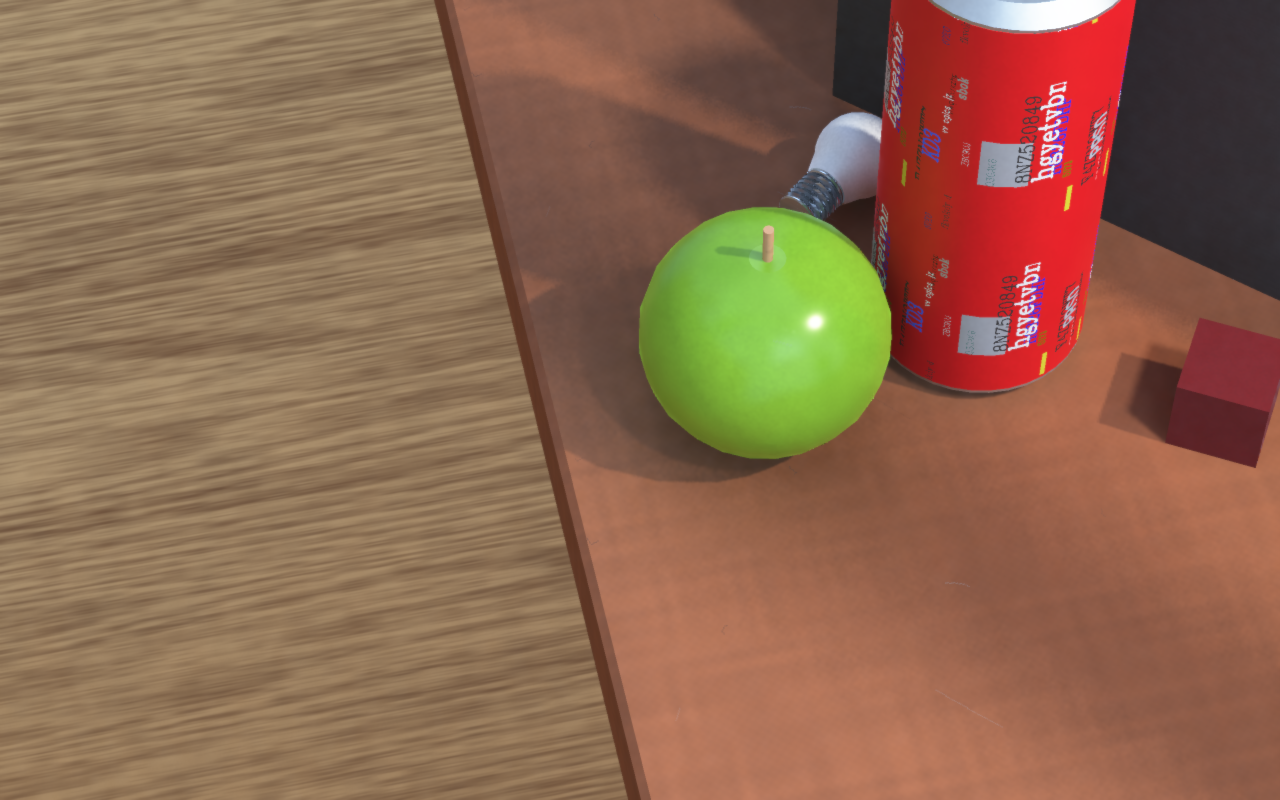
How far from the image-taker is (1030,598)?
74.4cm

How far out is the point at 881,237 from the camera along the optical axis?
29.87 inches

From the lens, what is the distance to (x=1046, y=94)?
2.269ft

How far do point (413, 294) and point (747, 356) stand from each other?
3.498ft

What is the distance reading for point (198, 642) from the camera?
1.645 meters

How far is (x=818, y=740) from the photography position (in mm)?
722

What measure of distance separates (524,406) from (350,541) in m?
0.126

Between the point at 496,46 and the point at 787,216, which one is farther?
the point at 496,46

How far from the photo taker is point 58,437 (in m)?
1.725

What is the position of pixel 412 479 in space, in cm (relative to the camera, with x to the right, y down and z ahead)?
(-12.1, 4.2, 170.7)

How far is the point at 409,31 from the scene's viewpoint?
1.905 m

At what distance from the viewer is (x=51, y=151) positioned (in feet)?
6.069

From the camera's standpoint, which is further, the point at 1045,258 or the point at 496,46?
the point at 496,46

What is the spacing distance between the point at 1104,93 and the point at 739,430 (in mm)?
114

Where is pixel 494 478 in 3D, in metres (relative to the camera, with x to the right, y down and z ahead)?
(-0.078, 0.042, 1.706)

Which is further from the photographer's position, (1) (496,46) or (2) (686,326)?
(1) (496,46)

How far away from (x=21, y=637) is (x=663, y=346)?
3.192ft
